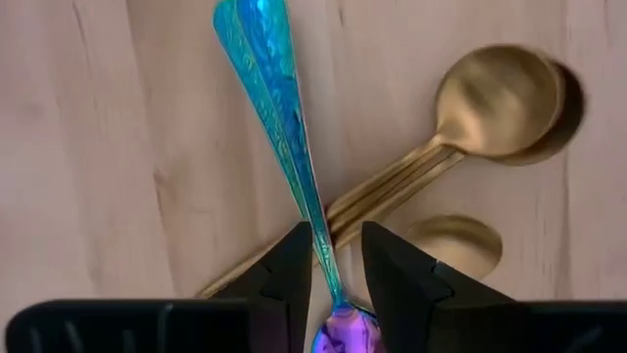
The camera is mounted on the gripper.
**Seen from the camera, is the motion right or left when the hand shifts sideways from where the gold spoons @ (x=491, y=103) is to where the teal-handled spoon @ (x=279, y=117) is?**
left

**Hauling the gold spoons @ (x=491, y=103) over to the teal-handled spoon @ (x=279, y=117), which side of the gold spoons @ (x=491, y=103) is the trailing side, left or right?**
right

